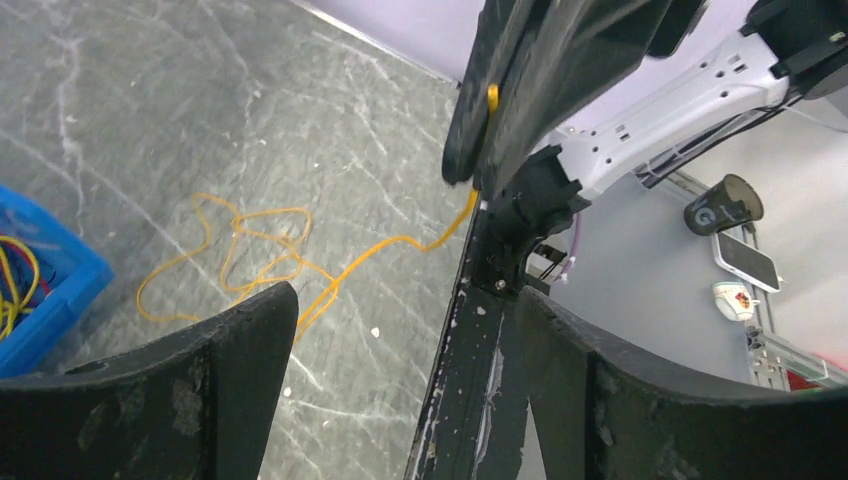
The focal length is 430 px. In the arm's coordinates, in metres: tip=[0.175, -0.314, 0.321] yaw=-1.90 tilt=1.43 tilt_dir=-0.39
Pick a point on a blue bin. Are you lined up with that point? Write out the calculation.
Blue bin: pixel (78, 275)
Where the gripper would land if it went straight down: (405, 293)
Error right in the image ≈ -0.188 m
Error up in the image ≈ 0.085 m
Image right, in the arm's axes = (cos(yaw), sin(yaw)) = (cos(-1.90), sin(-1.90)) = (-0.323, -0.946)
Image up, in the arm's axes = (-sin(yaw), cos(yaw)) = (0.946, -0.323)
Move = error right · image right + error up · image up = -0.188 · (-0.323, -0.946) + 0.085 · (0.946, -0.323) = (0.141, 0.150) m
Target = tip + move = (0.175, -0.314) + (0.141, 0.150) = (0.316, -0.164) m
Distance to move = √(0.141² + 0.150²) = 0.206 m
Lined up (within 0.02 m)? 0.206 ≥ 0.02, so no
